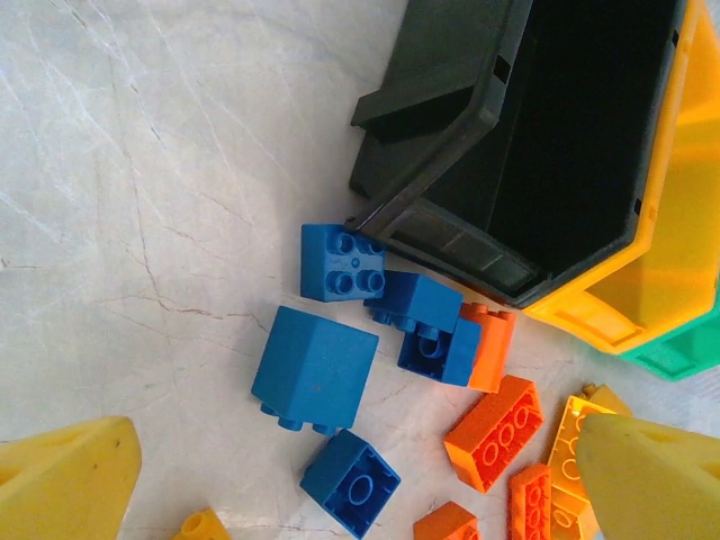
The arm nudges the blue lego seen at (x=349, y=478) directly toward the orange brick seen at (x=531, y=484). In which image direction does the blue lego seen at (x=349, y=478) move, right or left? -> Right.
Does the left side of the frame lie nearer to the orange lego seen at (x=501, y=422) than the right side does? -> No.
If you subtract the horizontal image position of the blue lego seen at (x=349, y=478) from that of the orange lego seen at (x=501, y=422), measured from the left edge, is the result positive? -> Yes.
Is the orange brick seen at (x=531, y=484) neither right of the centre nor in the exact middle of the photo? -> No.
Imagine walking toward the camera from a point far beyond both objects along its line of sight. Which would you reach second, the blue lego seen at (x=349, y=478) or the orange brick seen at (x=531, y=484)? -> The blue lego.
